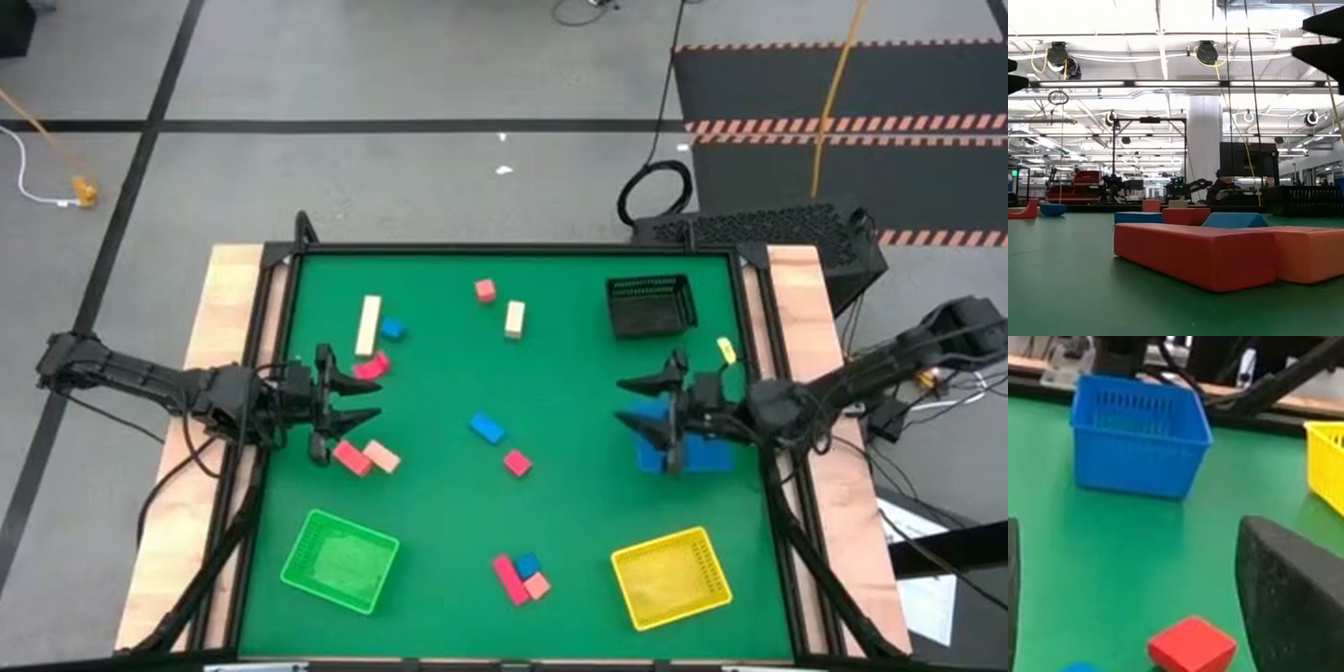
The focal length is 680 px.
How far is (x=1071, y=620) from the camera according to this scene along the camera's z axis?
0.393 metres

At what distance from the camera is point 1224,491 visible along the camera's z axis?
0.596m

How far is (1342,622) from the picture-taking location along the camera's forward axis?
0.256 feet

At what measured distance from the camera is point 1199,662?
353 millimetres

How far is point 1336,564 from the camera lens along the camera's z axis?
3.61 inches

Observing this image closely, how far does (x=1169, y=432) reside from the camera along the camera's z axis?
2.174ft

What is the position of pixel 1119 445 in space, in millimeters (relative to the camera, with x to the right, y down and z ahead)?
(-45, -46, 527)

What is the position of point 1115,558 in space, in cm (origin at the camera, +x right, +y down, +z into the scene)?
(-4.2, 3.6, 46.4)

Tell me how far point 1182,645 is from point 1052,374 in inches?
18.47

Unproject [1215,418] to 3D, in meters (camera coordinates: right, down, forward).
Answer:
(0.041, -0.095, 0.756)

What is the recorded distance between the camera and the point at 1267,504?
590 millimetres

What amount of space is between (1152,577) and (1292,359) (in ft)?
2.441

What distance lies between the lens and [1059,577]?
43.0 centimetres

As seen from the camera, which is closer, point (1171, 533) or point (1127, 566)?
point (1127, 566)

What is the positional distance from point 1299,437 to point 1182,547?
31.9cm

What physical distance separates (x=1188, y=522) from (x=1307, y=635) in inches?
17.46

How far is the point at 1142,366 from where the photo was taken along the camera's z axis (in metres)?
0.740

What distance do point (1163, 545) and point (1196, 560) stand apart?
0.027 metres

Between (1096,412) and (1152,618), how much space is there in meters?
0.299
